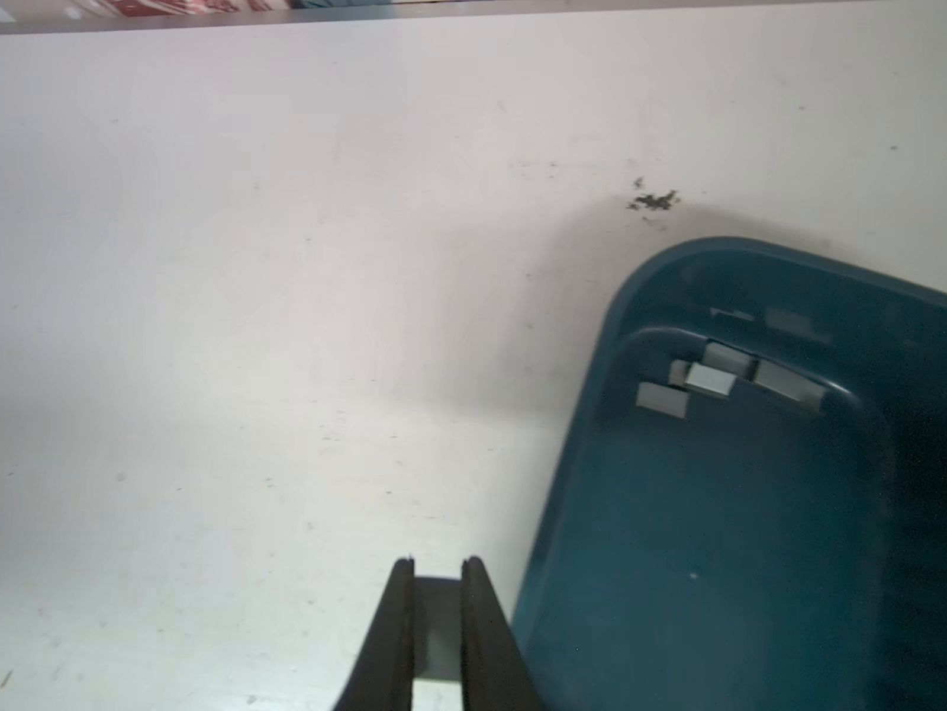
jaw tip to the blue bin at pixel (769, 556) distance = 18.5 cm
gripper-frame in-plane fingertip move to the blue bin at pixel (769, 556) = 15.6 cm to the right / 7.7 cm down
